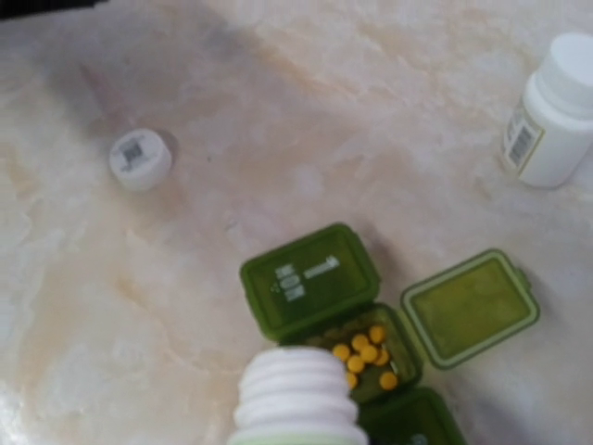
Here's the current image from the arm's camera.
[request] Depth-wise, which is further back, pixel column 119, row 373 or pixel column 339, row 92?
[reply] Pixel column 339, row 92
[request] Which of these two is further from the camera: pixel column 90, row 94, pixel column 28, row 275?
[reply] Pixel column 90, row 94
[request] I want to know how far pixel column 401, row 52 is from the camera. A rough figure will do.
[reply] 9 inches
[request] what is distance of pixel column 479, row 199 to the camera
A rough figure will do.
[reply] 7 inches
